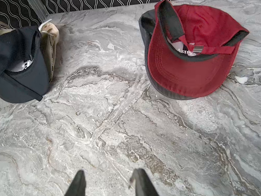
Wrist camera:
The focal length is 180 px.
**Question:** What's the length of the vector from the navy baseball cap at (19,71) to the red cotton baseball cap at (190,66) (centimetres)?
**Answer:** about 46.9 cm

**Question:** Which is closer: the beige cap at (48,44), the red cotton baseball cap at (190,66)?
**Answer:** the red cotton baseball cap

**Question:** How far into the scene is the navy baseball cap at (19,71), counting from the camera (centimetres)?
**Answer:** about 52.8 cm

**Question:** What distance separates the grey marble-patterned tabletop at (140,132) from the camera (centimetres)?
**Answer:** about 37.3 cm

